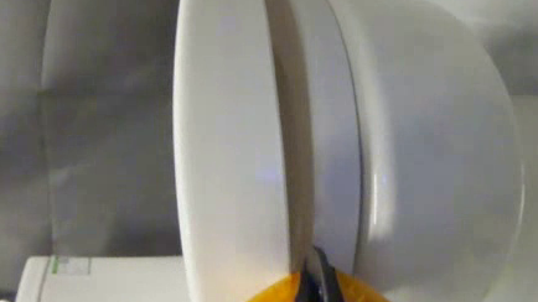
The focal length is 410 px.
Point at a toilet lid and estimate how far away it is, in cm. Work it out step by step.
Position in the image: (229, 237)
Opposite edges: (174, 149), (282, 138)
Apparent size = sqrt((282 - 174)^2 + (149 - 138)^2) = 109 px
Physical size: about 3.7 cm
Distance = focal length * physical size / apparent size = 410 * 3.7 / 109 = 13.9 cm
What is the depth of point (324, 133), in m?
0.145
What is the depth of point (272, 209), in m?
0.131
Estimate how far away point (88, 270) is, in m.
0.440
